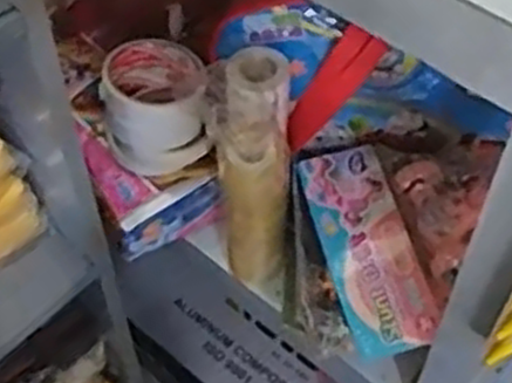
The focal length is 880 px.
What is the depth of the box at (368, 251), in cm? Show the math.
Edges: (333, 152), (403, 352)
Actual size ≈ 17.4 cm
Size in the image = √((403 - 333)² + (352 - 152)²) = 212 px
Distance = focal length × actual size / size in the image = 880 × 17.4 / 212 = 72.2 cm
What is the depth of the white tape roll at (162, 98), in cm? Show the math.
Edges: (155, 39), (155, 176)
Actual size ≈ 12.3 cm
Size in the image = 176 - 39 = 137 px
Distance = focal length × actual size / size in the image = 880 × 12.3 / 137 = 79.0 cm
